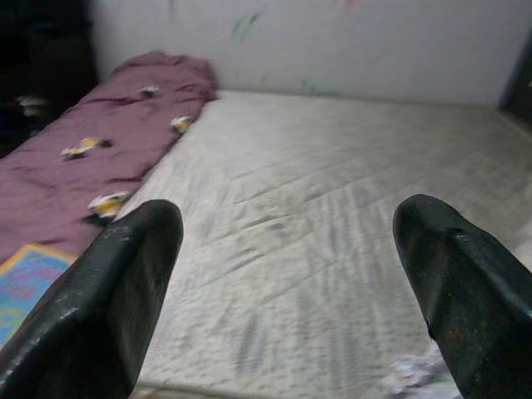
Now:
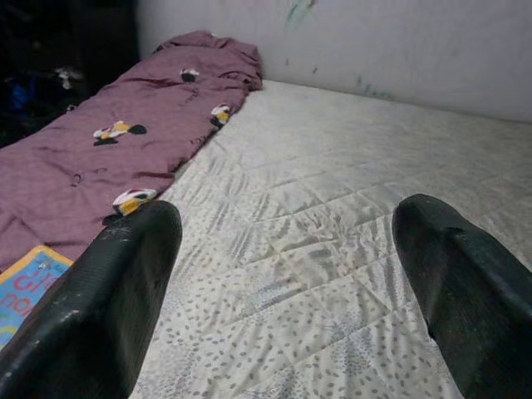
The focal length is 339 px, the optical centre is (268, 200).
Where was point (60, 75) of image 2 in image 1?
[20, 103]
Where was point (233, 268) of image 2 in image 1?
[200, 247]
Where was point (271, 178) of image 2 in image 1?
[229, 173]
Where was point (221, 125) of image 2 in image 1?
[181, 133]
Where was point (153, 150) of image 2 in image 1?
[120, 159]
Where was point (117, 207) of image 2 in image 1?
[92, 209]
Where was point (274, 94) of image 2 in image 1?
[228, 102]
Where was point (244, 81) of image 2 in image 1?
[200, 93]
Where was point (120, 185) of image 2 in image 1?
[94, 191]
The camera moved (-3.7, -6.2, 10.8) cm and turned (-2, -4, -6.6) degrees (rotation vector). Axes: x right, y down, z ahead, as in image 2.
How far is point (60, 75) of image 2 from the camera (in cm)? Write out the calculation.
In image 1: (20, 103)
Lens distortion: small
Without the rotation = (20, 103) rotated by (2, 4, 6.6) degrees = (65, 69)
Shift in y = 69 - 75 = -6 px, too small to triangulate
Depth ≈ 121.1 cm
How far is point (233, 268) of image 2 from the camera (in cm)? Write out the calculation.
In image 1: (200, 247)
Lens distortion: small
Without the rotation = (200, 247) rotated by (2, 4, 6.6) degrees = (220, 228)
Shift in y = 228 - 268 = -40 px
Pixels from centre = 228 - 200 = 28 px
Depth = (focal length * move down - pixels from centre * move ahead) / shift = (339 * (-6.2) - 28 * 10.8) / (-40) = (-2101.8 - 302.4) / (-40) = -2404.2 / (-40) = 60.1 cm
